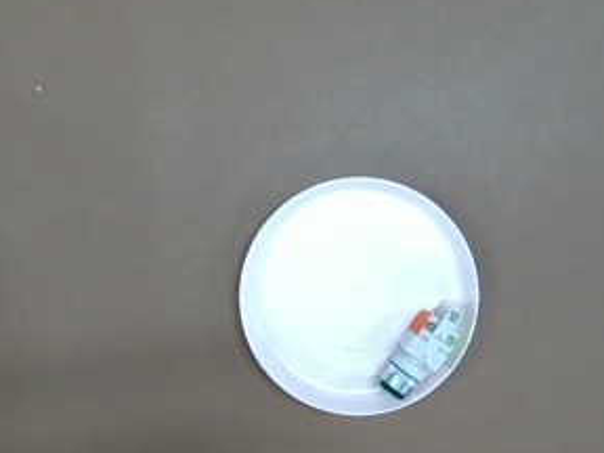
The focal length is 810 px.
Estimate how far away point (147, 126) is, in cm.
63.6
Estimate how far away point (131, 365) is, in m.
0.650
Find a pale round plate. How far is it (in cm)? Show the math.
Pixel: (357, 254)
Opposite edges: (274, 381), (443, 212)
Apparent size = sqrt((443 - 274)^2 + (381 - 212)^2) = 239 px
True size: about 18.5 cm
Depth = focal length * true size / apparent size = 810 * 18.5 / 239 = 62.7 cm
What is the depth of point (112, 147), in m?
0.637
